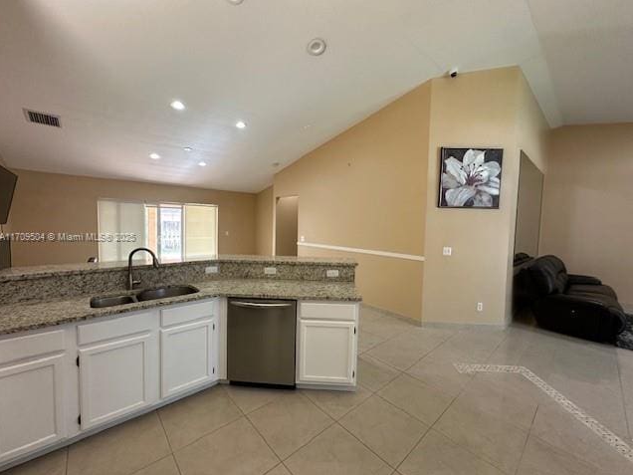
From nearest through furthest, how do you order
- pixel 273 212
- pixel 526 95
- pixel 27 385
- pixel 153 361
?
pixel 27 385
pixel 153 361
pixel 526 95
pixel 273 212

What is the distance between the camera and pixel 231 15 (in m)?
2.33

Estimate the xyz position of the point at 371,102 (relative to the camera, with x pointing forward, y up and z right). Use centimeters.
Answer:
(401, 200, 82)

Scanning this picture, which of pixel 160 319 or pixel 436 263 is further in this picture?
pixel 436 263

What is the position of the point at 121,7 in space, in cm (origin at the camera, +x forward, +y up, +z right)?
(217, 185, -157)

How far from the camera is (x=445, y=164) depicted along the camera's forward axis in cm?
357

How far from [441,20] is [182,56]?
8.39 feet

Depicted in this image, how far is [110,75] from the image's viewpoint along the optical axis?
2.86 meters

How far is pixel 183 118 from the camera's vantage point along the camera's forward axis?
380 cm

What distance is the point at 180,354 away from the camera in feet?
6.67

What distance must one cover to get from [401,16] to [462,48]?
38.8 inches

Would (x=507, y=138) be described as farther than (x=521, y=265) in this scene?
No

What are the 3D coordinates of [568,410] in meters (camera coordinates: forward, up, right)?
(2.10, -1.34, 1.95)

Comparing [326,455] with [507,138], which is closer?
[326,455]

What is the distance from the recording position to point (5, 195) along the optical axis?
2286 millimetres

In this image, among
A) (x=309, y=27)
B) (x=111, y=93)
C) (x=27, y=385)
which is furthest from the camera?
(x=111, y=93)

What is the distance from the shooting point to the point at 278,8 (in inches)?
90.9

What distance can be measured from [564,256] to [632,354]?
270 cm

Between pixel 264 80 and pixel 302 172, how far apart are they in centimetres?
277

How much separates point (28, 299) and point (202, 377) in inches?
51.0

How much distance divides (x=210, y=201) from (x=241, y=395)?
668cm

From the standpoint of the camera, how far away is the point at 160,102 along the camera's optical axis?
339cm

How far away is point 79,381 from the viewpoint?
5.37ft
